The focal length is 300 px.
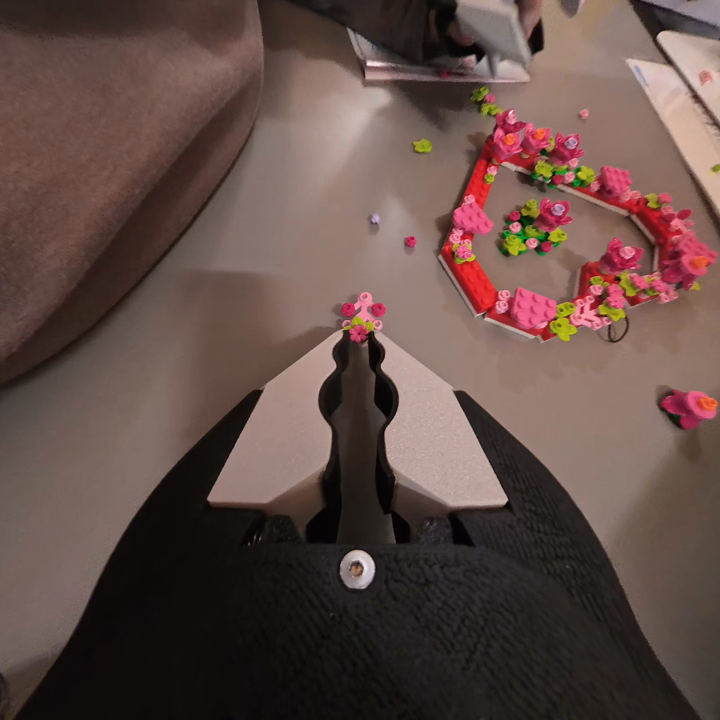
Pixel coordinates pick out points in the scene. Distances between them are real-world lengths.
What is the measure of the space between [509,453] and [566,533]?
0.77 inches

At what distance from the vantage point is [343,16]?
29.4cm

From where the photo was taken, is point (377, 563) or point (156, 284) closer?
point (377, 563)

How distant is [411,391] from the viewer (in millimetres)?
95

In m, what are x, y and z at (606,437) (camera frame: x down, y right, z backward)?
(0.044, 0.138, -0.169)

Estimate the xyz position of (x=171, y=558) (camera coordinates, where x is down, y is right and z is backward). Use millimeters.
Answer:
(36, -34, -55)

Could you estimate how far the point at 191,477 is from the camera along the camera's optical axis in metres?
0.070

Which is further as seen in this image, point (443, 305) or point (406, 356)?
point (443, 305)

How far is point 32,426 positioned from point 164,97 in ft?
0.509

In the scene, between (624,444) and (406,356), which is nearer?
(406,356)

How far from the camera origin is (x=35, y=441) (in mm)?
133

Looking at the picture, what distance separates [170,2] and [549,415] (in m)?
0.267

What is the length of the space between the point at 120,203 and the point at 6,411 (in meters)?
0.108

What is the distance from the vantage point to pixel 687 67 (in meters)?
0.350

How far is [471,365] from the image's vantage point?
0.176m

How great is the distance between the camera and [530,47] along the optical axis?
286 millimetres

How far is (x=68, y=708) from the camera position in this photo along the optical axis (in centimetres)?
3.8

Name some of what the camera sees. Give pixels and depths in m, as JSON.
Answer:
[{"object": "flower sprig", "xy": [362, 316], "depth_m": 0.159}]
